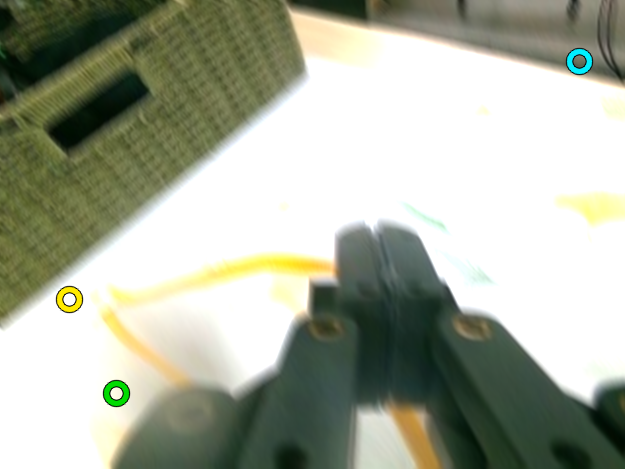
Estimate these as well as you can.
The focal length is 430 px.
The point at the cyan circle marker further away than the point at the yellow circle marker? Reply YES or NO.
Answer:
YES.
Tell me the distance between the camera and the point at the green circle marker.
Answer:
Approximately 24.6 cm.
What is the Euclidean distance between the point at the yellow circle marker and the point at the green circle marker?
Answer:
Approximately 13.1 cm.
